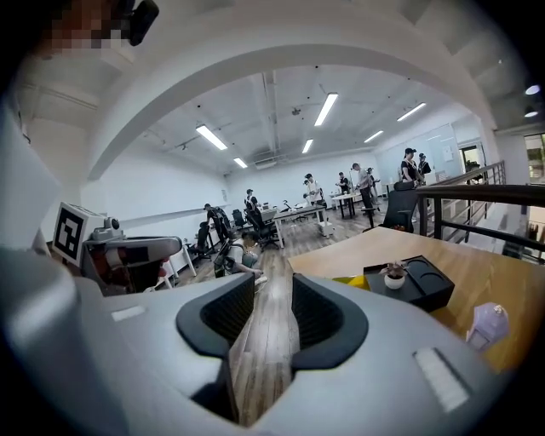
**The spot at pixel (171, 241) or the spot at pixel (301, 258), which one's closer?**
The nearer one is the spot at pixel (171, 241).

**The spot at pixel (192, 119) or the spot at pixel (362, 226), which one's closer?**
The nearer one is the spot at pixel (192, 119).

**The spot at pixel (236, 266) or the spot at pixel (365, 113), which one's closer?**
The nearer one is the spot at pixel (236, 266).

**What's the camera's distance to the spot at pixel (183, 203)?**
3.42 m from the camera.

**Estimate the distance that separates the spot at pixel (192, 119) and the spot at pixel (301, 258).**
Just about 3.59 m.

